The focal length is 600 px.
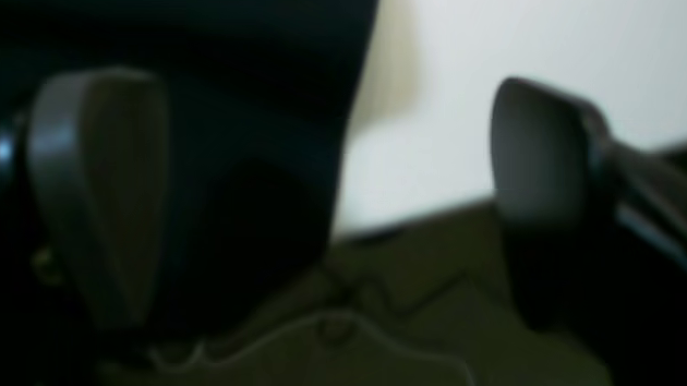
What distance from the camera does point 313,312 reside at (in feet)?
2.923

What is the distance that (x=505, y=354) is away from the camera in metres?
0.970

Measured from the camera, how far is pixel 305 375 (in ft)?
2.901

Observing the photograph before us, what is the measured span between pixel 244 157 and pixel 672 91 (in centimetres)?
12.3

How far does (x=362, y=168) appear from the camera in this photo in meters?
0.147

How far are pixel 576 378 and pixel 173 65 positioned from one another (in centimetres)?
101.8

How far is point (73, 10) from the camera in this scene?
0.132 metres

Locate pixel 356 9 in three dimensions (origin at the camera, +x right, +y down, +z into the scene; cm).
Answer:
(0.3, -4.6, 14.8)

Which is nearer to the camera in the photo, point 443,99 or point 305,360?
point 443,99

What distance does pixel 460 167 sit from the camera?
154 millimetres

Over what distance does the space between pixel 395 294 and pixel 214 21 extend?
0.817 meters

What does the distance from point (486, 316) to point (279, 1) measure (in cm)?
88.8

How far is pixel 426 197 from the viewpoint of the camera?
0.495 feet

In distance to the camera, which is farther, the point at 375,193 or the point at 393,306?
the point at 393,306

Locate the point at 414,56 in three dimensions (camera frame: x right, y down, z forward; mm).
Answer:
(18, -35, 153)

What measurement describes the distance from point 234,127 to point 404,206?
0.046 meters

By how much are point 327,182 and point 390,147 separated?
1.9 centimetres

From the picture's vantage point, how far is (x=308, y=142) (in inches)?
5.62

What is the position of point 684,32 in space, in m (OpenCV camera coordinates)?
(0.099, -0.047, 0.174)

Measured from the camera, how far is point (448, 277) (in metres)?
0.950

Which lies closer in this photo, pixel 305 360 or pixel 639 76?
pixel 639 76
